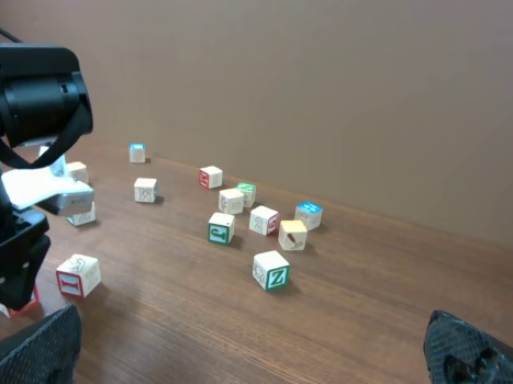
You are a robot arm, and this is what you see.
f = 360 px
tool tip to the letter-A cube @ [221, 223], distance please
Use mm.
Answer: 379
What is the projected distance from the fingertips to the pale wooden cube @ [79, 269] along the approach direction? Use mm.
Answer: 219
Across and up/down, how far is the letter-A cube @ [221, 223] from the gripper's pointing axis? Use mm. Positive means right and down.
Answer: -45, 157
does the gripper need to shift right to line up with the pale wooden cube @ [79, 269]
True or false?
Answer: False.
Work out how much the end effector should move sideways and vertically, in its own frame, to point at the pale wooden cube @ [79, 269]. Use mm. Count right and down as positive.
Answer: -175, 142
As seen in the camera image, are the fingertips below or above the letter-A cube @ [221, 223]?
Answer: Below.
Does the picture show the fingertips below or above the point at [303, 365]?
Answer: Above.
